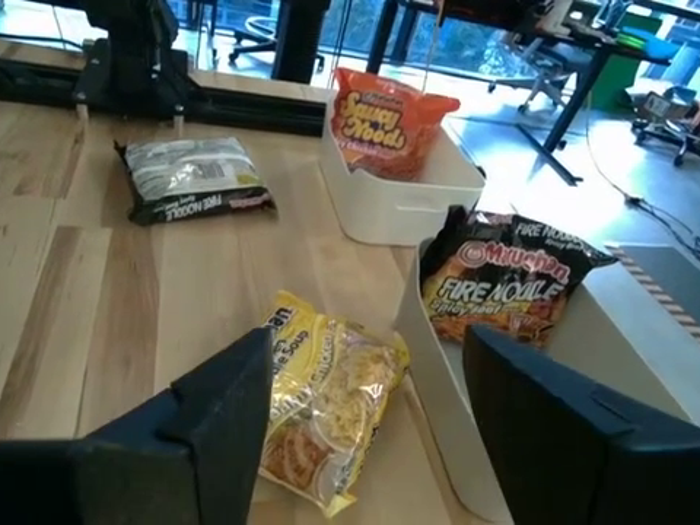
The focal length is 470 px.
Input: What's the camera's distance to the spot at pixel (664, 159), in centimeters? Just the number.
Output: 378.5
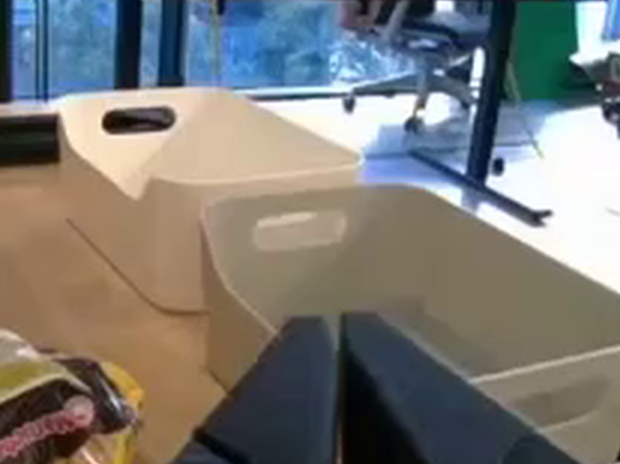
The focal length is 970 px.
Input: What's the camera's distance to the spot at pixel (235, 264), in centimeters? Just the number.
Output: 49.6
